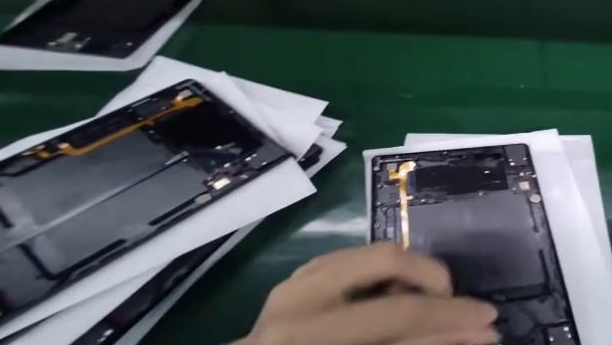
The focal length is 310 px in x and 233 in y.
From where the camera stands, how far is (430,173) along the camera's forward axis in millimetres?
301

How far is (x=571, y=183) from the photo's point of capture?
22.9 cm

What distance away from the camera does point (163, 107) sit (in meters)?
0.410

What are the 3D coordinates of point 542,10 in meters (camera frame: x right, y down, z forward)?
(0.581, -0.615, 0.675)

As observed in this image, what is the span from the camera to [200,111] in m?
0.392

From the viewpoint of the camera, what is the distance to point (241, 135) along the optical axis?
366mm

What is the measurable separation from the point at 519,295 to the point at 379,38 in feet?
1.534

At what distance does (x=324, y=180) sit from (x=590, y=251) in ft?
0.928

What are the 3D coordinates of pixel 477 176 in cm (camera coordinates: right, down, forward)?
(14.2, 1.1, 27.7)

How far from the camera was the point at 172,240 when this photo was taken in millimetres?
352

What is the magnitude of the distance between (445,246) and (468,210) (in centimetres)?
4.4

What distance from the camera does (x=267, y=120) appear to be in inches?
14.44

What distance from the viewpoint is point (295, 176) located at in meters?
0.328

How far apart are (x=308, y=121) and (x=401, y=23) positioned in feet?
2.573

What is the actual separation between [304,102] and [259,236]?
0.175 meters

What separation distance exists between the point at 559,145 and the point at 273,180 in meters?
0.263

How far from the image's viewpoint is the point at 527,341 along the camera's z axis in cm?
21.9

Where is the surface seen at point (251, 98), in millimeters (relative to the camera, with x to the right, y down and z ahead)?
(-49, -97, 382)
